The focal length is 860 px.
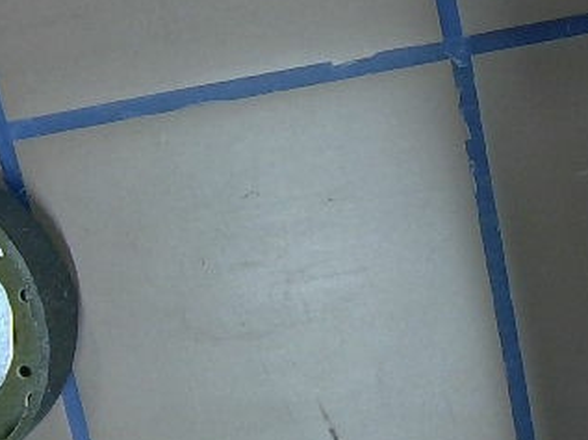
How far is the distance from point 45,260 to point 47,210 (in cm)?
2.7

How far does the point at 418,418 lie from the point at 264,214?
0.14m

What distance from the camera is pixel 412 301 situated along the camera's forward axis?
17.88 inches

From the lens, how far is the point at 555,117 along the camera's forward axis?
41.8 cm

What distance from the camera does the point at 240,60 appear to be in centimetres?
43.9

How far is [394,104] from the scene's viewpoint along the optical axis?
0.43 metres

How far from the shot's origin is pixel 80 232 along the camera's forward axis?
47.6 centimetres

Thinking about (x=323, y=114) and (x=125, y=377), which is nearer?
(x=323, y=114)

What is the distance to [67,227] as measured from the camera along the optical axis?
0.48 metres

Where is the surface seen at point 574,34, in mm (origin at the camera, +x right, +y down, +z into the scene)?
(137, -91, 407)

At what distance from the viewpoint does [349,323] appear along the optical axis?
463 mm

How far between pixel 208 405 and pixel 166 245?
0.302 feet

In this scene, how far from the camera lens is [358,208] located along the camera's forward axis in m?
0.45

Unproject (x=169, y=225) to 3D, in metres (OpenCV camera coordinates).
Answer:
(-0.064, 0.003, 0.467)

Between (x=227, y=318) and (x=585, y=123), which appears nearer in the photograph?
(x=585, y=123)

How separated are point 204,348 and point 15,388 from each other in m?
0.10

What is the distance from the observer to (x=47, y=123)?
1.525ft

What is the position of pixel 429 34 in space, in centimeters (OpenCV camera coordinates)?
(6.7, -9.2, 41.9)

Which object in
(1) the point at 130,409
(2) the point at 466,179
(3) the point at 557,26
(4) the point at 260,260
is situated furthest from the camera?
(1) the point at 130,409

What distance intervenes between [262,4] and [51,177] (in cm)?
14.5

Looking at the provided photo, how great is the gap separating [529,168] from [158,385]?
0.23 metres

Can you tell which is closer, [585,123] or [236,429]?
[585,123]

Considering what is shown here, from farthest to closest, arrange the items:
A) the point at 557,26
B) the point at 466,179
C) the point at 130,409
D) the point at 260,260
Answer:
the point at 130,409
the point at 260,260
the point at 466,179
the point at 557,26
